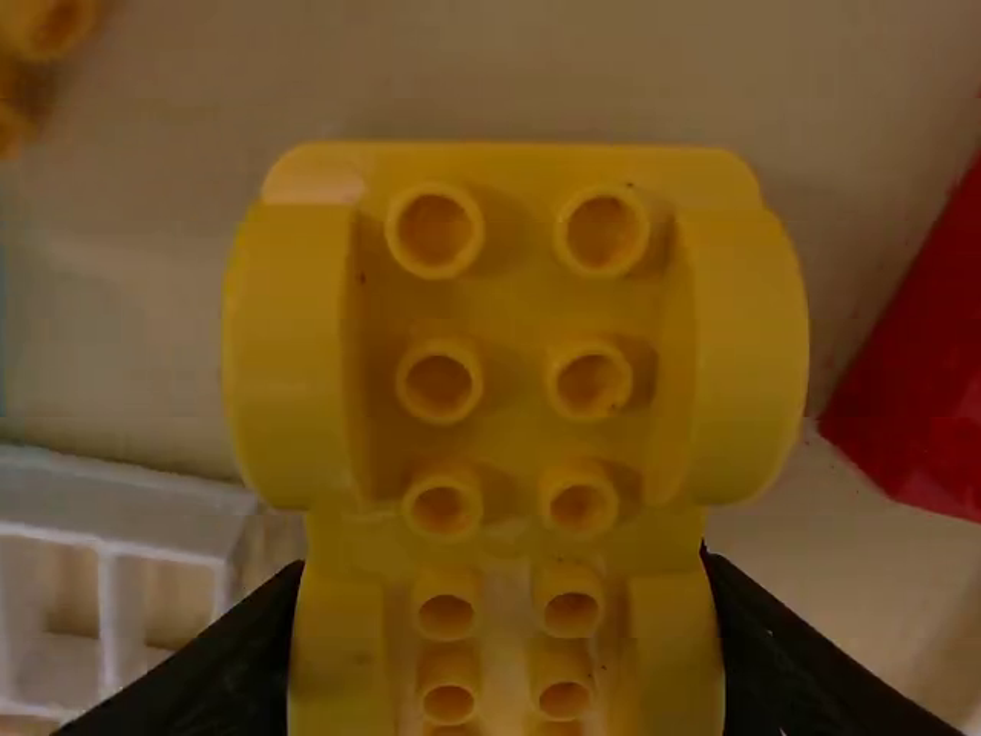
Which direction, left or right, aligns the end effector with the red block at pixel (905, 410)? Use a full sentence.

In the photo, the red block at pixel (905, 410) is found to the right of the gripper.

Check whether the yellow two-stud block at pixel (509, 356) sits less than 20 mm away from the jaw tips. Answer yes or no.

No.

